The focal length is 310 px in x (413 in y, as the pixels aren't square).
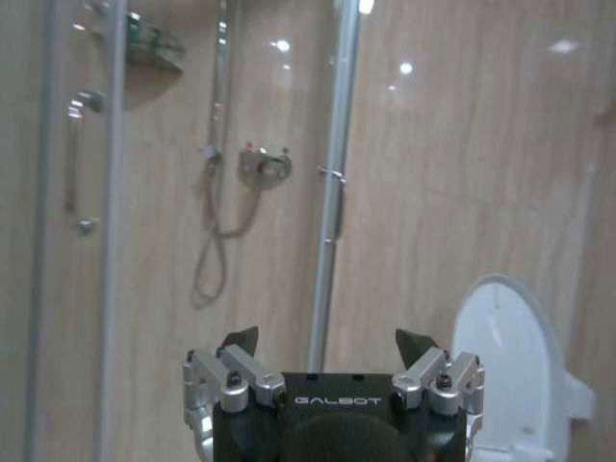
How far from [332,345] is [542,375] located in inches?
28.93

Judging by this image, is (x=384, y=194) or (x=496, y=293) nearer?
(x=496, y=293)

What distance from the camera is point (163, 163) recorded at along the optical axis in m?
1.229

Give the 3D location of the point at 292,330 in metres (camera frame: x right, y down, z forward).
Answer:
(-0.089, 0.294, 1.285)

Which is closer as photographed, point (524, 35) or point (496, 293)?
point (496, 293)

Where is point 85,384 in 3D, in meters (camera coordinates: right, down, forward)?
(-0.823, 0.403, 1.118)

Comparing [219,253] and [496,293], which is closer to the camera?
[496,293]

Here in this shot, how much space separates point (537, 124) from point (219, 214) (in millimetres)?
1338

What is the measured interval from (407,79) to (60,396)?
1.497 m

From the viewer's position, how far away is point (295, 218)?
1268 mm

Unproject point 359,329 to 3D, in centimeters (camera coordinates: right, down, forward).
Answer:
(19.0, 29.6, 130.7)

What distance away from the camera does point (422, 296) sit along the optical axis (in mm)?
1314

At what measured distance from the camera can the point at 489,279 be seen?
3.571 ft

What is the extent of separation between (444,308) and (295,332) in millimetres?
627

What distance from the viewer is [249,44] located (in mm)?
1227

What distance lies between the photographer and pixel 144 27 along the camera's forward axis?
43.25 inches

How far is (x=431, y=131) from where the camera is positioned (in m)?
1.284

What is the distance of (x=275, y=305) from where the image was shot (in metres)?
1.278

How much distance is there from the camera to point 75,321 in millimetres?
1038

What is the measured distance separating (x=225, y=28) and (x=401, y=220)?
2.970 feet

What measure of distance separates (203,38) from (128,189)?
53.1 centimetres
